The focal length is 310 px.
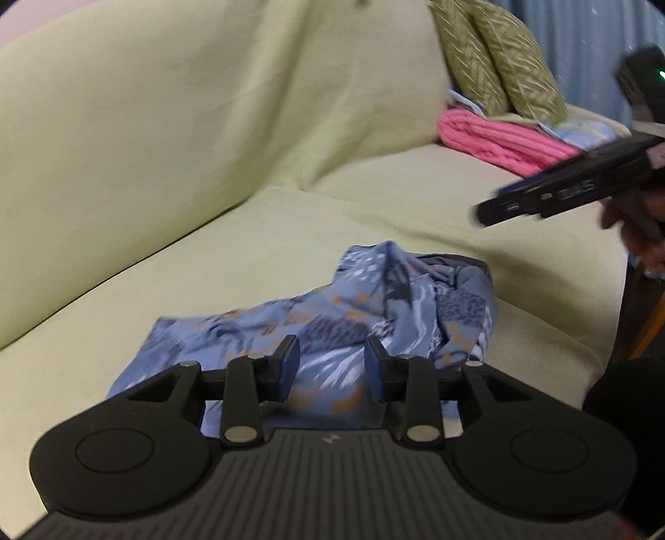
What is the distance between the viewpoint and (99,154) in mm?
275

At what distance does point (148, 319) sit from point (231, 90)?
1.023ft

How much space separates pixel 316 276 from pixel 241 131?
0.810ft

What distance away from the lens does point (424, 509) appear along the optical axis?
0.040m

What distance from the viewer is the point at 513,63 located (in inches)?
19.65

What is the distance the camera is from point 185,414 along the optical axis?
0.069 meters

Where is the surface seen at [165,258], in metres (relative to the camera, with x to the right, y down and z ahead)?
(-0.237, -0.025, 0.390)

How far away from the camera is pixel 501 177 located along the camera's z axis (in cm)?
51.5

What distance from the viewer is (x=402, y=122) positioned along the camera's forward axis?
557mm

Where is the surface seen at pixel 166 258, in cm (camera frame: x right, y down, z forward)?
(-23.6, -2.6, 38.9)

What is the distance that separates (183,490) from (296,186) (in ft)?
1.645

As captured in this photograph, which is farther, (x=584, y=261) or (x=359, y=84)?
(x=359, y=84)

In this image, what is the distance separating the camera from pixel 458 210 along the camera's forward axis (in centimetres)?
42.2

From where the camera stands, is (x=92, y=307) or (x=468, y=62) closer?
(x=92, y=307)

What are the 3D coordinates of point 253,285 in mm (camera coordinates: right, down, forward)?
(-89, 9, 333)

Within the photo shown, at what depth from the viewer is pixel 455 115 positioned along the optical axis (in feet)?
1.970

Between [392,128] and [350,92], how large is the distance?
0.402ft

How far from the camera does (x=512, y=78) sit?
1.717ft

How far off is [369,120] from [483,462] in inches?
22.26

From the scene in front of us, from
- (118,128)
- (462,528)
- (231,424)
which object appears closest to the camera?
(462,528)

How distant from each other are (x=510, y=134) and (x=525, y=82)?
0.537ft

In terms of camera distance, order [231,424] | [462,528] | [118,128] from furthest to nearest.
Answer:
[118,128] → [231,424] → [462,528]

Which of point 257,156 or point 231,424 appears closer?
point 231,424
